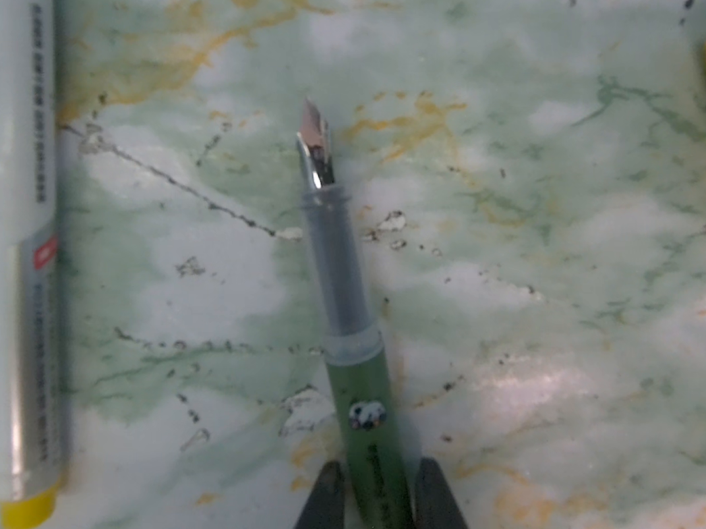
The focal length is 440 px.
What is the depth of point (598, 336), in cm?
9.6
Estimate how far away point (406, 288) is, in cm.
9.2
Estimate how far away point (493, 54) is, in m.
0.085
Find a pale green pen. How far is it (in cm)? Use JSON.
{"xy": [353, 334], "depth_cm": 8.4}
